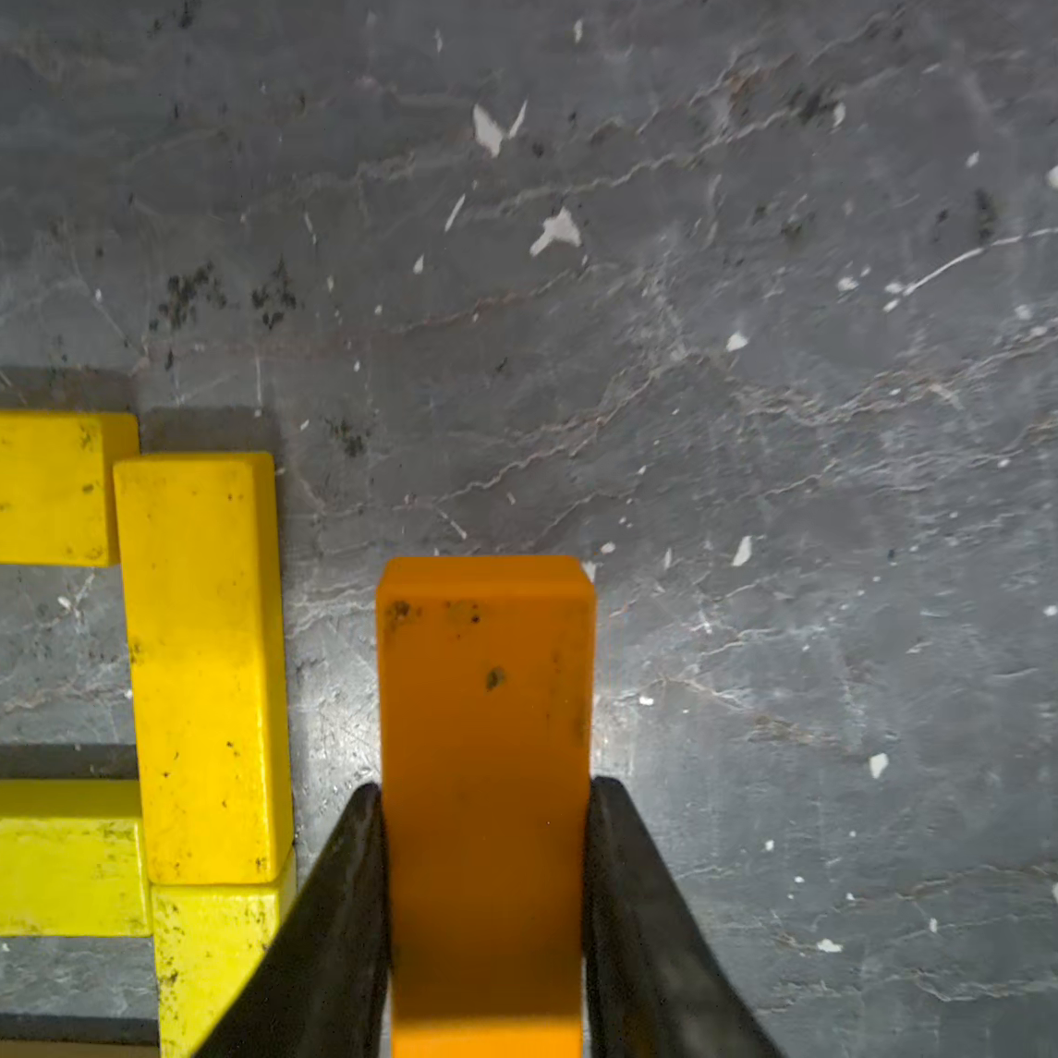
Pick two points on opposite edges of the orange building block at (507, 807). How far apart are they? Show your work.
Real span ≈ 2.7 cm
Edge pixels: (383, 807), (589, 807)
Span in pixels = 589 - 383 = 206 px
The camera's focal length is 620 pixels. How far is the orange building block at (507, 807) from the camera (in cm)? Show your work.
Depth = focal length * real span / span in pixels = 620 * 2.7 / 206 = 8.1 cm
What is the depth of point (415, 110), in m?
0.131
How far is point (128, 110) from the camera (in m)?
0.131
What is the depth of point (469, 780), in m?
0.081
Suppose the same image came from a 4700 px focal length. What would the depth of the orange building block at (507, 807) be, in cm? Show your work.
Depth = focal length * real span / span in pixels = 4700 * 2.7 / 206 = 61.6 cm
